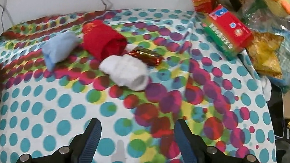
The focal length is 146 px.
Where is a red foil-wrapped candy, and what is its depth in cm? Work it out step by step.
Location: (146, 55)
Endpoints: (133, 48), (161, 63)
Apparent span = √((161 - 133)² + (63 - 48)²) = 32 px
Physical span ≈ 4.9 cm
Distance from the camera = focal length × physical span / apparent span = 146 × 4.9 / 32 = 22.4 cm
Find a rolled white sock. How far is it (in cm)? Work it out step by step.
Location: (126, 71)
Endpoints: (101, 61), (149, 80)
Apparent span = √((149 - 101)² + (80 - 61)²) = 52 px
Physical span ≈ 6.9 cm
Distance from the camera = focal length × physical span / apparent span = 146 × 6.9 / 52 = 19.4 cm
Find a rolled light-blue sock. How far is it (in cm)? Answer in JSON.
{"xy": [59, 49], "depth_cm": 22.1}
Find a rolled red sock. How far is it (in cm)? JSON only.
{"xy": [103, 42], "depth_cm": 20.4}
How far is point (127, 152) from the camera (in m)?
0.15
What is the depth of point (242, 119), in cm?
17.1
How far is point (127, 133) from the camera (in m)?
0.17
